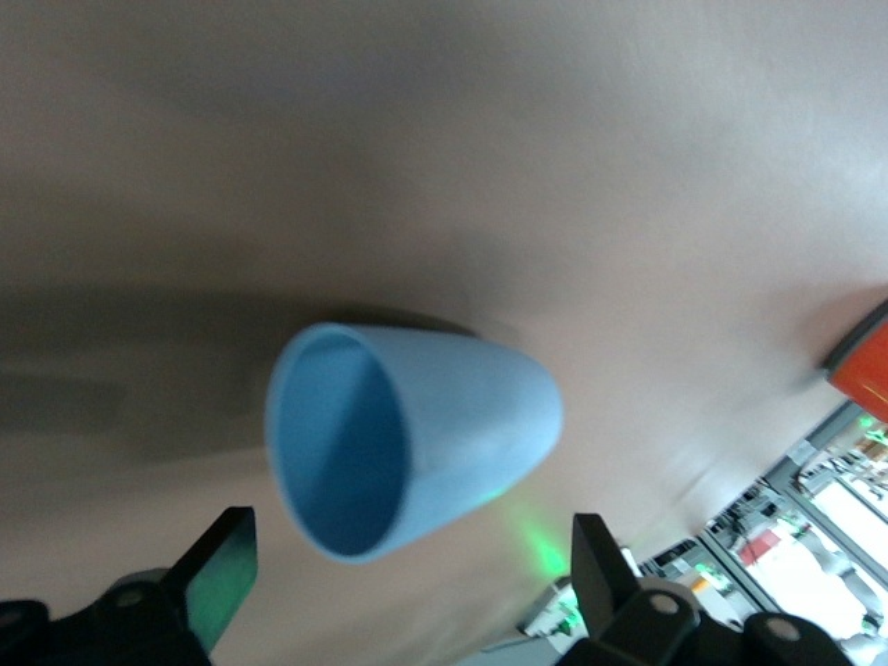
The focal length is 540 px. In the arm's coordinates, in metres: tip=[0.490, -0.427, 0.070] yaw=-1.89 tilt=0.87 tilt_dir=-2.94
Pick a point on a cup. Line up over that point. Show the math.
Cup: at (444, 429)
Where the gripper would land: (406, 528)
Error right in the image ≈ 0.020 m
Error up in the image ≈ 0.025 m
Image right, in the arm's axes = (cos(yaw), sin(yaw)) = (cos(-1.89), sin(-1.89)) = (-0.314, -0.949)
Image up, in the arm's axes = (-sin(yaw), cos(yaw)) = (0.949, -0.314)
Move = error right × image right + error up × image up = 0.020 × (-0.314, -0.949) + 0.025 × (0.949, -0.314) = (0.017, -0.027) m
New position = tip + move = (0.490, -0.427) + (0.017, -0.027) = (0.507, -0.454) m
Length of the move = √(0.017² + (-0.027)²) = 0.032 m
Lined up already (within 0.02 m)? 0.032 ≥ 0.02, so no
